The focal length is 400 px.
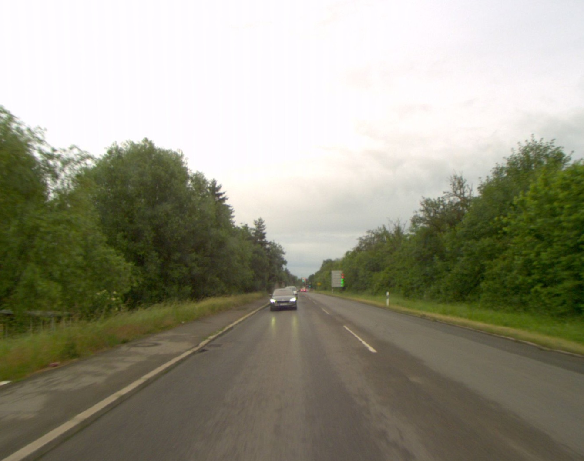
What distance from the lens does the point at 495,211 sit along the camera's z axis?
24.4 m

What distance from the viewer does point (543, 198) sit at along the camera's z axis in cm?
1675

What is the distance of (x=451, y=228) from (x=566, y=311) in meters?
19.0

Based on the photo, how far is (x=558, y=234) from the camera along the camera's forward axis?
49.2 ft

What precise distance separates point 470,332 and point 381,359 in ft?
21.5

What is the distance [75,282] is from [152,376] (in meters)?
5.16

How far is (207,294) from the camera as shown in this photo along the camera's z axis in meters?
27.3

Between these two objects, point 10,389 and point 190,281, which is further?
point 190,281

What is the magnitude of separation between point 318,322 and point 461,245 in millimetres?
13733

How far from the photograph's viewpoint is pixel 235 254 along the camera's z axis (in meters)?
30.5

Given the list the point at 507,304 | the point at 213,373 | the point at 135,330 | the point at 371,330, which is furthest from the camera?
the point at 507,304

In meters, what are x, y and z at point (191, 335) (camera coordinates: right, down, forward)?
(-3.32, 3.48, 12.66)

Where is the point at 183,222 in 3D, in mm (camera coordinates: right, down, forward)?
(-6680, -360, 24533)

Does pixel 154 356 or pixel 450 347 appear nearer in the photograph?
pixel 154 356

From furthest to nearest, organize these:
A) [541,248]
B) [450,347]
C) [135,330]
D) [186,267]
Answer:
[186,267]
[541,248]
[135,330]
[450,347]

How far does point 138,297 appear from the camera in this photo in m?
26.1

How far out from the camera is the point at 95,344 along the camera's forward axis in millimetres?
9210

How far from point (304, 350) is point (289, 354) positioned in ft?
1.89

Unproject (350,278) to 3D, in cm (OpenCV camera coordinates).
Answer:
(1002, 842, 6814)

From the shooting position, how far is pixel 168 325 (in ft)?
45.9

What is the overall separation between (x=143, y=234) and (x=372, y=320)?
1561 cm

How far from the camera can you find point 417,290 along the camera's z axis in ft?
104

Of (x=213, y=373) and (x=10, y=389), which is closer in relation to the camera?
(x=10, y=389)
